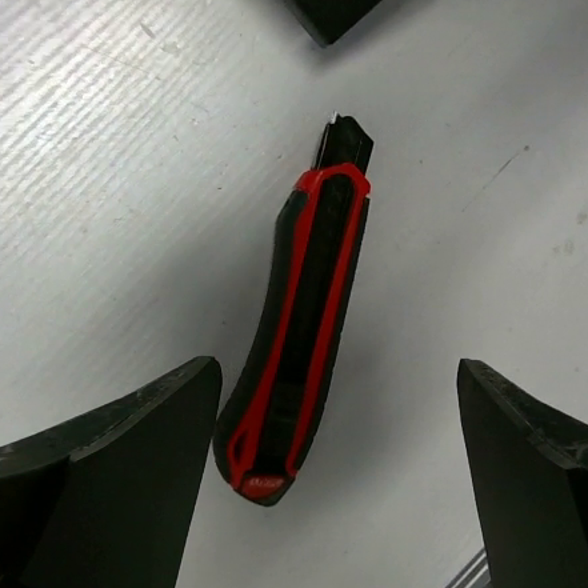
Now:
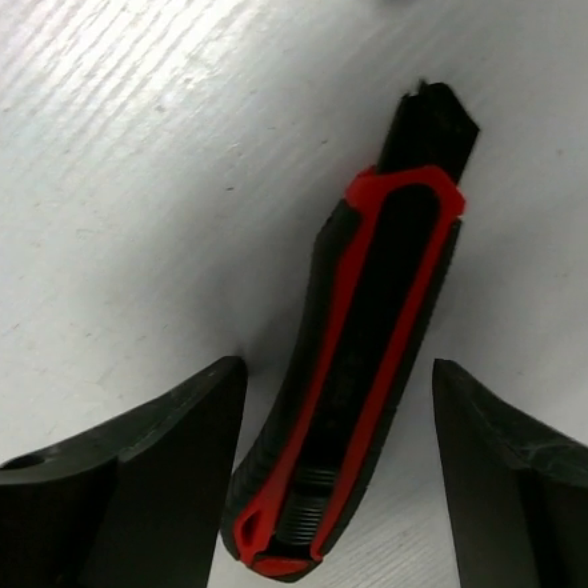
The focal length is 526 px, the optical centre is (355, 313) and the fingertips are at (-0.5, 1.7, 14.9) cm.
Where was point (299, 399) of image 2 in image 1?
[272, 333]
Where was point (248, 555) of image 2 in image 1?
[238, 474]
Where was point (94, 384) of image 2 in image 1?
[115, 340]
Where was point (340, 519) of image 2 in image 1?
[307, 436]
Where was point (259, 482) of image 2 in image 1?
[246, 402]
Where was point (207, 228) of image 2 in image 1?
[204, 215]
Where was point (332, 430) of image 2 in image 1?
[296, 359]
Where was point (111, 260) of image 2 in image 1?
[136, 240]
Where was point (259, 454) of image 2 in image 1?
[245, 379]
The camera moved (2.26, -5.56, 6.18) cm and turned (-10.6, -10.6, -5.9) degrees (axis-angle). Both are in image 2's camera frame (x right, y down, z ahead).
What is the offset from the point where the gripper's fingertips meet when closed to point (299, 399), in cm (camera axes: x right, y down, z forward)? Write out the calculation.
Match in image 1: (272, 333)
Lens distortion: small
Without the rotation = (272, 333) rotated by (10.6, 10.6, 5.9) degrees = (373, 232)
Parallax in y = 232 - 399 = -167 px
Pixels from centre = 232 - 313 = -81 px
Depth = (focal length · move down - pixels from centre · move ahead) / parallax = (526 · (-5.56) - (-81) · 6.18) / (-167) = (-2924.56 - (-500.58)) / (-167) = -2423.98 / (-167) = 14.5 cm
Right of the camera = (x - centre x) · depth / focal length = (299 - 355) · 14.5 / 526 = -1.5 cm
Down from the camera = (y - centre y) · depth / focal length = (399 - 313) · 14.5 / 526 = 2.4 cm
From the fingertips = (right, down, depth) - fingertips = (-1.5, 2.4, 14.5) - (-0.5, 1.7, 14.9) = (-1.0, 0.7, -0.4) cm
Is that point where the fingertips would close? yes
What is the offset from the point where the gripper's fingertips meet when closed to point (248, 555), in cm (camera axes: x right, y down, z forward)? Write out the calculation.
Match in image 1: (238, 474)
Lens distortion: small
Without the rotation = (238, 474) rotated by (10.6, 10.6, 5.9) degrees = (330, 362)
Parallax in y = 362 - 555 = -193 px
Pixels from centre = 362 - 313 = 49 px
Depth = (focal length · move down - pixels from centre · move ahead) / parallax = (526 · (-5.56) - 49 · 6.18) / (-193) = (-2924.56 - 302.82) / (-193) = -3227.38 / (-193) = 16.7 cm
Right of the camera = (x - centre x) · depth / focal length = (248 - 355) · 16.7 / 526 = -3.4 cm
Down from the camera = (y - centre y) · depth / focal length = (555 - 313) · 16.7 / 526 = 7.7 cm
From the fingertips = (right, down, depth) - fingertips = (-3.4, 7.7, 16.7) - (-0.5, 1.7, 14.9) = (-2.9, 6.0, 1.8) cm
Is that point where the fingertips would close? no
